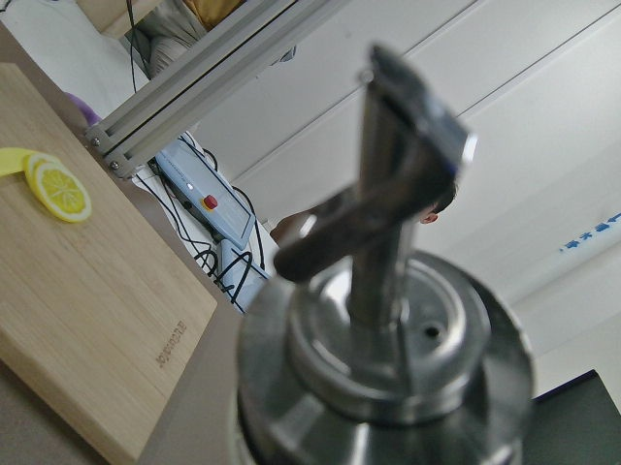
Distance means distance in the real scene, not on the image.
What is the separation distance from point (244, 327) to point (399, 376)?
5.6cm

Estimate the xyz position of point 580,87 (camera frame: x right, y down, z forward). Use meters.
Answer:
(1.368, -0.731, 2.275)

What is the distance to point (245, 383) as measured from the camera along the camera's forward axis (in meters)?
0.14

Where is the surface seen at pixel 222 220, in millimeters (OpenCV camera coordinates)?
(-188, -23, 946)

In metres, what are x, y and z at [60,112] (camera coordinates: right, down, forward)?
(-0.276, -0.130, 0.493)

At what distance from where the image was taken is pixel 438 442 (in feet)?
0.41

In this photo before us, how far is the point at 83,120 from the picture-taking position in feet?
1.73

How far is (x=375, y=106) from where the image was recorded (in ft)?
0.36

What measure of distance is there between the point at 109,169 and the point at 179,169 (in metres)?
0.41

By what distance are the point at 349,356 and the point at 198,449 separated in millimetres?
309

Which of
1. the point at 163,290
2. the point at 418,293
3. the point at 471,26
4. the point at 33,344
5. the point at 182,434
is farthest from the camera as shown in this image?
the point at 471,26

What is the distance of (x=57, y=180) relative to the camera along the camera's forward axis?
0.39 metres

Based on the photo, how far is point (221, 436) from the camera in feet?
1.37

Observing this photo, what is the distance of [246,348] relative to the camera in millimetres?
150

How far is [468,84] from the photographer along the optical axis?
7.515ft

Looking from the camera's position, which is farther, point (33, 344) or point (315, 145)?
point (315, 145)

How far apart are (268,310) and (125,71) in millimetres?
1093

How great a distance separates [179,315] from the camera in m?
0.45

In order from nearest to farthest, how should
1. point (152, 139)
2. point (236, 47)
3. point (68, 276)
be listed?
1. point (68, 276)
2. point (236, 47)
3. point (152, 139)

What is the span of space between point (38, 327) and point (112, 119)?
11.34 inches

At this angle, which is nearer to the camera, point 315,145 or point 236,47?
point 236,47

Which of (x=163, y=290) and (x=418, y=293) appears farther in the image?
(x=163, y=290)

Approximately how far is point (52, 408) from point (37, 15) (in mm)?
842
